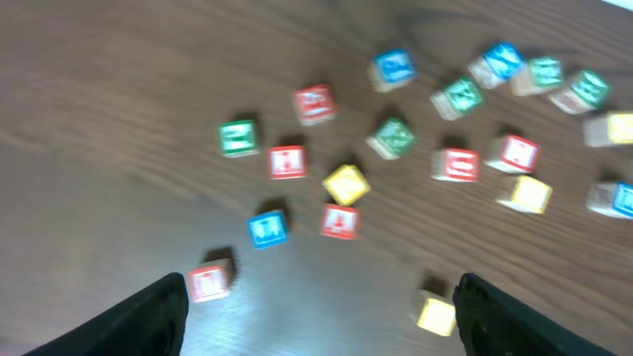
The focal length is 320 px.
Operator: nearest to the jaws — the blue block seen at (267,225) or the yellow block seen at (532,192)?
Robot: The blue block
